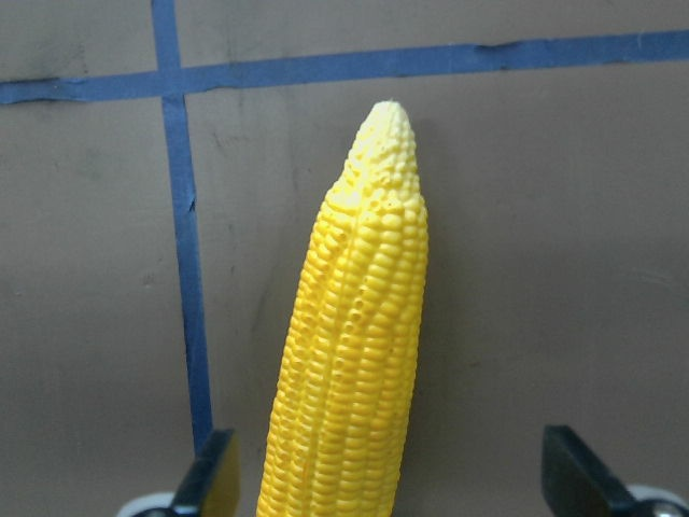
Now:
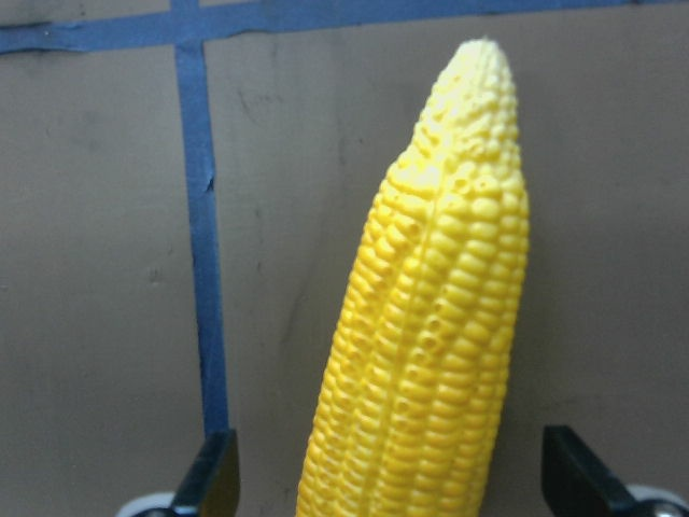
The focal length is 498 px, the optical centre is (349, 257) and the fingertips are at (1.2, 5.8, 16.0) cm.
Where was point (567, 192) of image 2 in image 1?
[462, 206]
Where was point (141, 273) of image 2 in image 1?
[136, 277]
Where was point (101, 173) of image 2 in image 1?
[102, 198]
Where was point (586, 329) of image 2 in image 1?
[481, 308]
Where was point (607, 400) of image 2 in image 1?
[503, 363]
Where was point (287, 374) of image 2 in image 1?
[256, 354]
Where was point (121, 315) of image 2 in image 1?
[119, 312]
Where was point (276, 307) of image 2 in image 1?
[246, 301]
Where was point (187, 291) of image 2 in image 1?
[175, 291]
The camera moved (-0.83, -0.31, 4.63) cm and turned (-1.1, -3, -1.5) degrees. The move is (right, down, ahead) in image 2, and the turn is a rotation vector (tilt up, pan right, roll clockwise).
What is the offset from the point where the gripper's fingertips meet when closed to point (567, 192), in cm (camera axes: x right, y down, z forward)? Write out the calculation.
In image 1: (462, 206)
Lens distortion: small
Without the rotation = (462, 206) rotated by (1.1, 3, 1.5) degrees = (491, 199)
Disparity in x = 491 - 567 = -76 px
Pixels from centre = 491 - 349 = 142 px
Depth = (focal length * move right - pixels from centre * move ahead) / disparity = (498 * (-0.83) - 142 * 4.63) / (-76) = (-413.34 - 657.46) / (-76) = -1070.8 / (-76) = 14.1 cm
Right of the camera = (x - centre x) * depth / focal length = (567 - 349) * 14.1 / 498 = 6.2 cm
Down from the camera = (y - centre y) * depth / focal length = (192 - 257) * 14.1 / 498 = -1.8 cm
Offset = (right, down, depth) - fingertips = (6.2, -1.8, 14.1) - (1.2, 5.8, 16.0) = (5.0, -7.6, -1.9) cm
If I closed now, would that point be between the fingertips? no
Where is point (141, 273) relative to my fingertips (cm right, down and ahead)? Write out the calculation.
In image 1: (136, 277)
Lens distortion: small
Without the rotation = (136, 277) rotated by (1.1, 3, 1.5) degrees = (166, 262)
Disparity in x = 166 - 141 = 25 px
Pixels from centre = 166 - 349 = -183 px
Depth = (focal length * move right - pixels from centre * move ahead) / disparity = (498 * (-0.83) - (-183) * 4.63) / 25 = (-413.34 - (-847.29)) / 25 = 433.95 / 25 = 17.4 cm
Right of the camera = (x - centre x) * depth / focal length = (141 - 349) * 17.4 / 498 = -7.3 cm
Down from the camera = (y - centre y) * depth / focal length = (273 - 257) * 17.4 / 498 = 0.6 cm
Offset = (right, down, depth) - fingertips = (-7.3, 0.6, 17.4) - (1.2, 5.8, 16.0) = (-8.5, -5.2, 1.4) cm
If I closed now, would that point be between the fingertips? no
